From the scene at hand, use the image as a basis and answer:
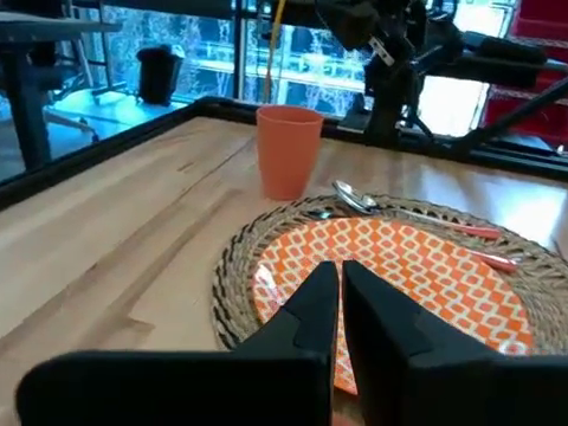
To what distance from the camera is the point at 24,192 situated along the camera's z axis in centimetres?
40.5

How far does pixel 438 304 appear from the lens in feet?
0.906

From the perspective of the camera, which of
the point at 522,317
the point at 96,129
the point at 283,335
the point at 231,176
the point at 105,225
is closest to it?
the point at 283,335

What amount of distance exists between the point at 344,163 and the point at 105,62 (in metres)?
3.167

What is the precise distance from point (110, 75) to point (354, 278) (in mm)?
3620

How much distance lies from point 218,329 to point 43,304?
0.397 ft

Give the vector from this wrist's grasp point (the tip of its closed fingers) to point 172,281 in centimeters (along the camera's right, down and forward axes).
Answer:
(-9.9, 3.2, 18.6)

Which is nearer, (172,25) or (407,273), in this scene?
(407,273)

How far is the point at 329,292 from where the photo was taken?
8.3 centimetres

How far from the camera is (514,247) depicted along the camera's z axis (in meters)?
0.401

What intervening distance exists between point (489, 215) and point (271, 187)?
283 mm

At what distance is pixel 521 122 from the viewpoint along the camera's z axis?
2.038 feet

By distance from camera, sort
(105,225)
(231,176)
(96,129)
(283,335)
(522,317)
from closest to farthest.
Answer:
(283,335) → (522,317) → (105,225) → (231,176) → (96,129)

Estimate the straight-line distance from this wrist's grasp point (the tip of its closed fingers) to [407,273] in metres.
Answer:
0.217

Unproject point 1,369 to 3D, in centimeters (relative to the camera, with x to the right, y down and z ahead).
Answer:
(-15.8, 8.8, 21.8)

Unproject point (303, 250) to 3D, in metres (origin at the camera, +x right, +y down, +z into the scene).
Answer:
(0.017, 0.031, 0.320)

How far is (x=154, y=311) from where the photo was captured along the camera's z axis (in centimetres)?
26.4

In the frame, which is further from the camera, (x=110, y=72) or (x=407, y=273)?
(x=110, y=72)

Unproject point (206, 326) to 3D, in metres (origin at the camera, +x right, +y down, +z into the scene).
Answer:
(-0.051, 0.075, 0.256)

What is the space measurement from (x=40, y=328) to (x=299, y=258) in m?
0.182

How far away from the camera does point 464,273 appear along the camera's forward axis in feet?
1.010

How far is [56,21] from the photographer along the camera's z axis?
3.862ft

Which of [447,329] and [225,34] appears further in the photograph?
[225,34]

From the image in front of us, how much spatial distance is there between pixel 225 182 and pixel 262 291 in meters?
0.241

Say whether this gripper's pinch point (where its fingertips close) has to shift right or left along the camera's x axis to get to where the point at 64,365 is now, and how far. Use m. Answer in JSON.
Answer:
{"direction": "left", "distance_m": 0.034}

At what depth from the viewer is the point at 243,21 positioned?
2.863m

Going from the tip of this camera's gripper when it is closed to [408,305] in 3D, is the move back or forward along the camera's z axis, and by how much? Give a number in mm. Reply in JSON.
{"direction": "back", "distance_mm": 34}
